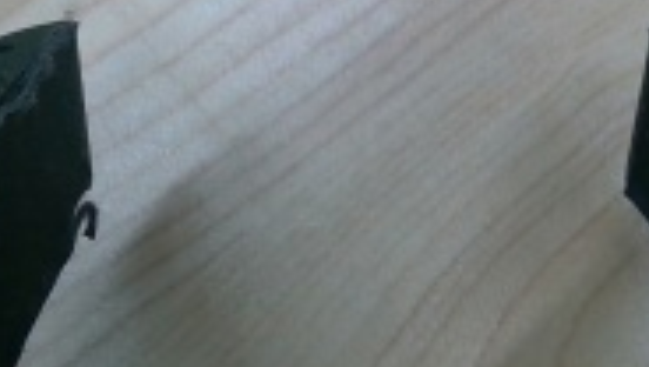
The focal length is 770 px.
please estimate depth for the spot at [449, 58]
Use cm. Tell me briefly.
The camera sees the spot at [449, 58] at a depth of 11.8 centimeters.
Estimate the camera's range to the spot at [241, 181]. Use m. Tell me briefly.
Seen from the camera, the spot at [241, 181] lies at a depth of 0.114 meters.
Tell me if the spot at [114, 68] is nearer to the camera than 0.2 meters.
Yes
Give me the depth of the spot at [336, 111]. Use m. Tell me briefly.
The z-distance from the camera to the spot at [336, 111] is 0.116 meters.
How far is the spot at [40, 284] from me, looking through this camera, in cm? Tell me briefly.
The camera is separated from the spot at [40, 284] by 8.6 centimeters.
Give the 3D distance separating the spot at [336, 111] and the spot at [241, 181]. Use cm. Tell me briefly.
The spot at [336, 111] and the spot at [241, 181] are 1.8 centimeters apart.
